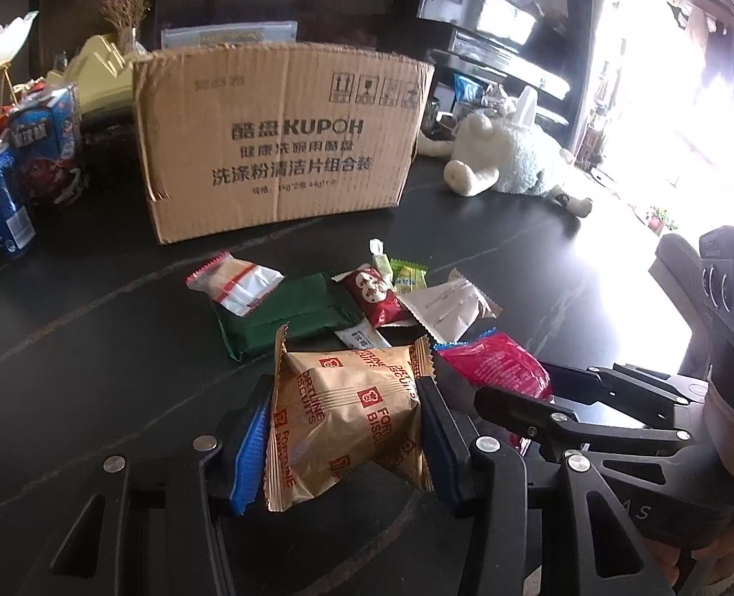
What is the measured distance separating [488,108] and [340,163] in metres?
0.461

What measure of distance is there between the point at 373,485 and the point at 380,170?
0.249 metres

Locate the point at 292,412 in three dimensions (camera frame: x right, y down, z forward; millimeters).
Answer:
(-25, 38, 100)

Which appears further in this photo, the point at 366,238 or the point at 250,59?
the point at 366,238

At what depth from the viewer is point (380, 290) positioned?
8.52 inches

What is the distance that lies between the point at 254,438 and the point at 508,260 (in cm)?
30.9

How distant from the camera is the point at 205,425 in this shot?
0.149 metres

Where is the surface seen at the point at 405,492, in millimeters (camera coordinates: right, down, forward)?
(22, 104, 150)

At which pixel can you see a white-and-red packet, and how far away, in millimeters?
(240, 286), 200 millimeters

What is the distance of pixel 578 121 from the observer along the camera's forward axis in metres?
1.591

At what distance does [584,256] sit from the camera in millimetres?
381

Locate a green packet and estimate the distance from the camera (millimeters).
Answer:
[287, 312], 199 millimeters

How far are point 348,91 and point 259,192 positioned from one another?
0.105m

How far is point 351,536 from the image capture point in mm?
128

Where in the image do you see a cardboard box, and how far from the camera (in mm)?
(276, 140), 209 mm

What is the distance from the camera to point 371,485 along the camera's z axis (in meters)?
0.149

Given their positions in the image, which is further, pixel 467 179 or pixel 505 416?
pixel 467 179

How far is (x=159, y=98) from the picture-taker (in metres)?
0.141

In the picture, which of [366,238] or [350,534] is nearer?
[350,534]

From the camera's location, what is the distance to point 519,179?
0.416 metres
